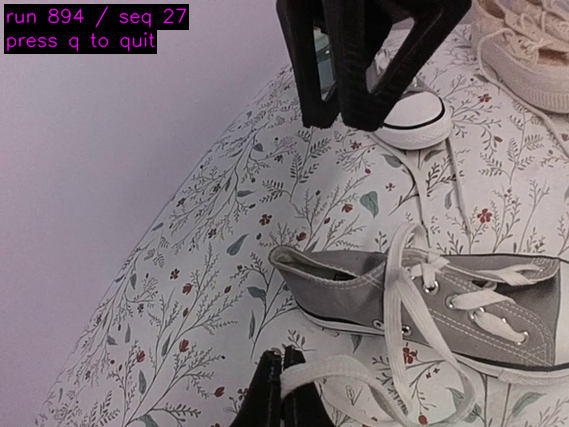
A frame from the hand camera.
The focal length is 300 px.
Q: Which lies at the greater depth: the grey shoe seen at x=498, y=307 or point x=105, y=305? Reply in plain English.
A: Measured from the camera, the farther of the grey shoe seen at x=498, y=307 and point x=105, y=305 is point x=105, y=305.
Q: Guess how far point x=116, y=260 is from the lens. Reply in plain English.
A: From the viewpoint of this photo, point x=116, y=260 is 17.5 in away.
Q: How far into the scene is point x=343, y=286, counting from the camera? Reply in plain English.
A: The distance from the camera to point x=343, y=286 comes out to 7.3 in.
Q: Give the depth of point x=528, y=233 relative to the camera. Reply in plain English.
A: In camera coordinates, point x=528, y=233 has a depth of 7.5 in.
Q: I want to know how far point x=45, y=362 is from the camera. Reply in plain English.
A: The camera sees point x=45, y=362 at a depth of 13.8 in.
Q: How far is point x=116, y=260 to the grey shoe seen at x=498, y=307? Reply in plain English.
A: The distance from point x=116, y=260 to the grey shoe seen at x=498, y=307 is 19.8 in.
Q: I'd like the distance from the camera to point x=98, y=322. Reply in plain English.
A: In this image, the depth of point x=98, y=322 is roughly 15.5 in.
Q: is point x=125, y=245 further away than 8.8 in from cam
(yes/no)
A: Yes
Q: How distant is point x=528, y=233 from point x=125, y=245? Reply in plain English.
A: Point x=528, y=233 lies at a distance from point x=125, y=245 of about 21.0 in.
